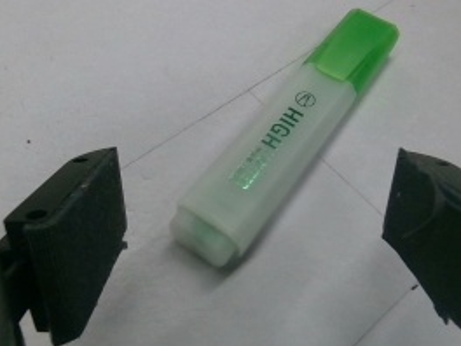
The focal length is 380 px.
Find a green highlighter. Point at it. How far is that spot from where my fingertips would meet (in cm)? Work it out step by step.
Where the fingertips would meet: at (247, 193), depth ≈ 10.8 cm
Green highlighter: at (285, 133), depth ≈ 12.4 cm
Forward = object depth − fingertip depth = 12.4 − 10.8 = 1.6 cm
Right of the fingertips ≈ 1.3 cm
Down from the fingertips ≈ -2.0 cm
Total distance = √(forward² + right² + down²) = √(1.6² + 1.3² + (-2.0)²) = 2.9 cm
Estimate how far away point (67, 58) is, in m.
0.156
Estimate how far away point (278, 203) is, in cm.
12.1
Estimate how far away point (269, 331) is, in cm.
11.2
